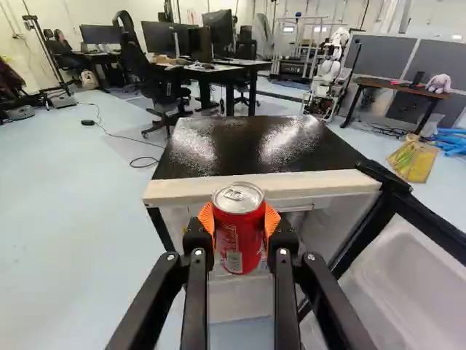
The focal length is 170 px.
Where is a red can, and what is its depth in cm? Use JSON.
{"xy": [238, 202], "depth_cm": 17.4}
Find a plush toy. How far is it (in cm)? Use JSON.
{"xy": [435, 87], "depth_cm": 196.7}
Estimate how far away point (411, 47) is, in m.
2.21
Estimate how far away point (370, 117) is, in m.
2.80
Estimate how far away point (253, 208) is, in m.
0.17
